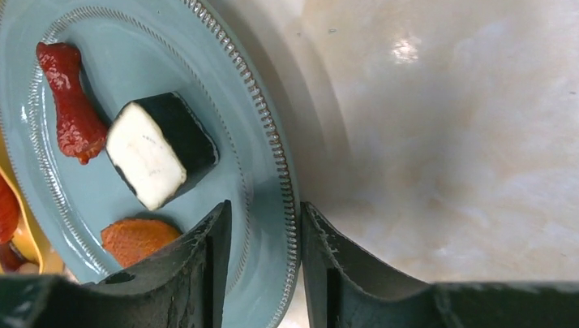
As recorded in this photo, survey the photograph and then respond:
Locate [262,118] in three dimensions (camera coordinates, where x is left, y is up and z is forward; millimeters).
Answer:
(10, 17, 129)

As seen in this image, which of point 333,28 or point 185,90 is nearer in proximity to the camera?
point 333,28

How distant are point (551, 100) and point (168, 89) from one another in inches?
5.41

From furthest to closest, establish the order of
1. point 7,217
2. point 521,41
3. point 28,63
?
point 7,217 → point 28,63 → point 521,41

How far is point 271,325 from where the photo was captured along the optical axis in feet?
0.519

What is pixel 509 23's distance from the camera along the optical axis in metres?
0.097

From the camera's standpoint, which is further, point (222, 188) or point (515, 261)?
point (222, 188)

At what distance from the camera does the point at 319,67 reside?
126mm

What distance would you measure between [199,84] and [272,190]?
5.3 centimetres

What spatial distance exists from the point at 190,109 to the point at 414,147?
0.092 meters

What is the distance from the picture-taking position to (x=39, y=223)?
231mm

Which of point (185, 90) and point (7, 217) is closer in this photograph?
point (185, 90)

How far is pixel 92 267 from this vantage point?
0.716 ft

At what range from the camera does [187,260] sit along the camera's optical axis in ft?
0.274

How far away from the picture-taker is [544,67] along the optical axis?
96 mm

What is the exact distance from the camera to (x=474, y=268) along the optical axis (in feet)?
0.407

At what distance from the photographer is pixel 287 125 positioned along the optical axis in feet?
0.459

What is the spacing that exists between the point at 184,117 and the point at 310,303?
0.289 feet

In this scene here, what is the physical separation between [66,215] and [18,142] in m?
0.054

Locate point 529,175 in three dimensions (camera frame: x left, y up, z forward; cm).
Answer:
(-7.2, -0.3, 10.7)

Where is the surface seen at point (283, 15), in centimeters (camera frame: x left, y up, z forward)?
(0.2, 5.3, 12.5)

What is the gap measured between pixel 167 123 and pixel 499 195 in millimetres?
120

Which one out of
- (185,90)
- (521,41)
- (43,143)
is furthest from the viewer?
(43,143)
